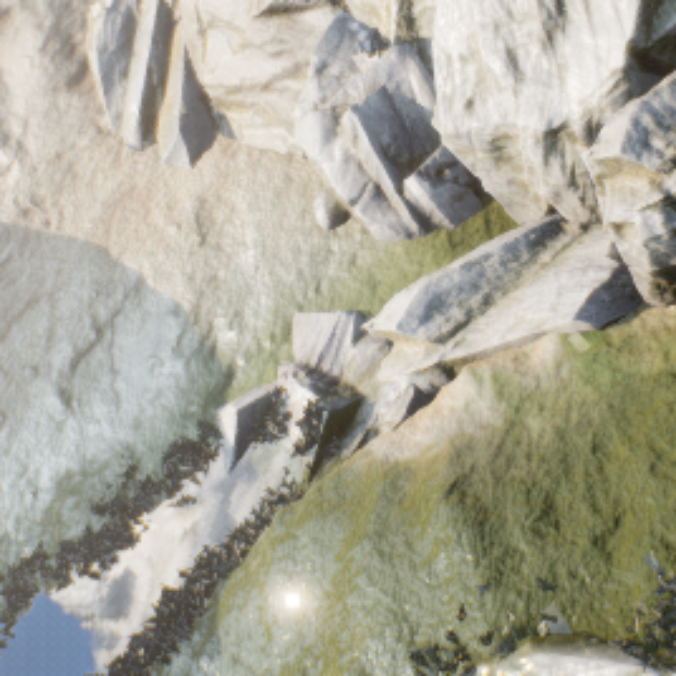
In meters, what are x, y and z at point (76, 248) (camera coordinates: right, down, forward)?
(-6.92, -2.59, 22.31)

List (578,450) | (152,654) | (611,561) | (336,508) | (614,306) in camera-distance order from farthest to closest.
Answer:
1. (152,654)
2. (336,508)
3. (614,306)
4. (578,450)
5. (611,561)

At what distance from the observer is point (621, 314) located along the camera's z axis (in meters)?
11.3

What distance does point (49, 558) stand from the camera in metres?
17.9

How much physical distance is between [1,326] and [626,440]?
17.8 m

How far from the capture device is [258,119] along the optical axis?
1960cm

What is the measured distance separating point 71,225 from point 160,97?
14.1 feet

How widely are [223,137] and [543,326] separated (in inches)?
466

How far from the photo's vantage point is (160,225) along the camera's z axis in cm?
2081

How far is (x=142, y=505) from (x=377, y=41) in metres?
10.3

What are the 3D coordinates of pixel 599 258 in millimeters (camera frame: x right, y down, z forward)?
(3951, -1236, 11825)

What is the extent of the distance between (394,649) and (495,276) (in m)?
5.72

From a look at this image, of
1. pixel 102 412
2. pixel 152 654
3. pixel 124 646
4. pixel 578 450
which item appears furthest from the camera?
pixel 102 412

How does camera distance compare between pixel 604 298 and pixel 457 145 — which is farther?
pixel 457 145

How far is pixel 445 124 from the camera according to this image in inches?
521

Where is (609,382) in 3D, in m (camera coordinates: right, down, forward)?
(3.63, 0.52, 10.74)

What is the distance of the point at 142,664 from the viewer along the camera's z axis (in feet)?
48.5

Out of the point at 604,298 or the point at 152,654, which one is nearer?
the point at 604,298

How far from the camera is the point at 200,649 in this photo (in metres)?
13.6

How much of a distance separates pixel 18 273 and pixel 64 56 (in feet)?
24.3

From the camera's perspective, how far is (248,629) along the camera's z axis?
42.2ft

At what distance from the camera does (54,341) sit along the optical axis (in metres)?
21.3

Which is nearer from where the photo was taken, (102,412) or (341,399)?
(341,399)
